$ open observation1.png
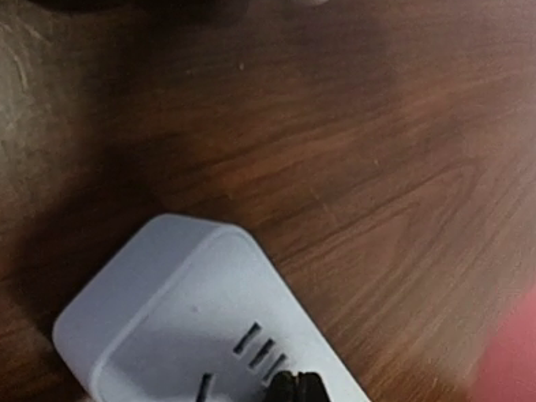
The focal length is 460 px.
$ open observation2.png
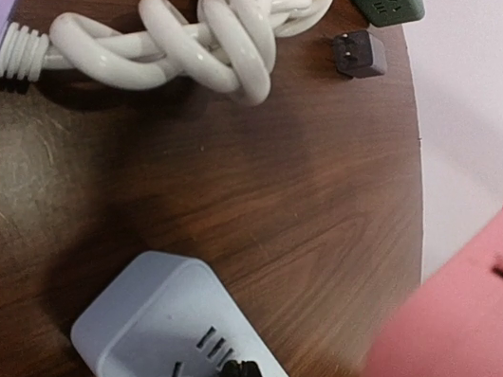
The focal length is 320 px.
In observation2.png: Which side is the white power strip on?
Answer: left
